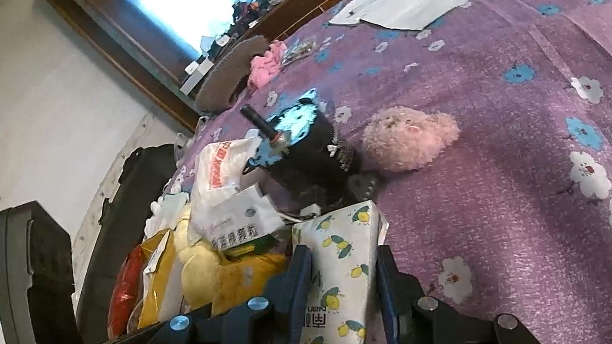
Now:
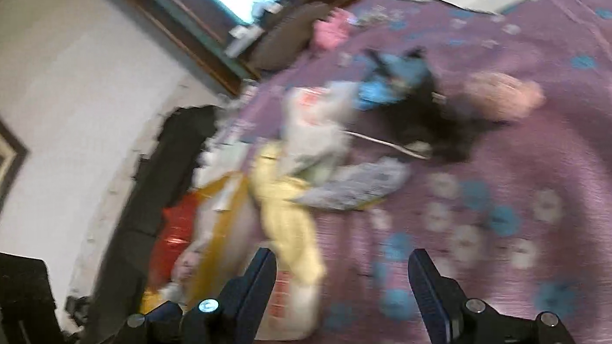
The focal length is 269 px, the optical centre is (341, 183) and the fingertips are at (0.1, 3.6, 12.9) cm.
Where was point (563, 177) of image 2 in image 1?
[478, 240]
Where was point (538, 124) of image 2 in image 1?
[451, 167]
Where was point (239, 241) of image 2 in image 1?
[171, 303]
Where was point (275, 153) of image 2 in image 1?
[190, 215]
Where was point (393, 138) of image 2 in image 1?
[293, 200]
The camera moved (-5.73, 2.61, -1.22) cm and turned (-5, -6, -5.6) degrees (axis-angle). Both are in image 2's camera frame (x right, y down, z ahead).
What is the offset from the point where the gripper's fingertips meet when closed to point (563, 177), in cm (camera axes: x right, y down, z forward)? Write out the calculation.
Match in image 1: (478, 240)
Lens distortion: too large to triangulate
Depth ≈ 11.5 cm
Right of the camera ≈ 12.7 cm
Down from the camera ≈ -0.3 cm
From the fingertips = (right, down, depth) − fingertips = (12.7, -0.3, 11.5) − (0.1, 3.6, 12.9) = (12.6, -3.9, -1.4) cm
Between the fingers? no
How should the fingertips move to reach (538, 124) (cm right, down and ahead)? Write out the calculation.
Match in image 1: (451, 167)
Lens distortion: too large to triangulate
Depth ≈ 14.3 cm
Right of the camera ≈ 13.3 cm
Down from the camera ≈ -4.0 cm
From the fingertips = (right, down, depth) − fingertips = (13.3, -4.0, 14.3) − (0.1, 3.6, 12.9) = (13.2, -7.6, 1.4) cm
Between the fingers? no
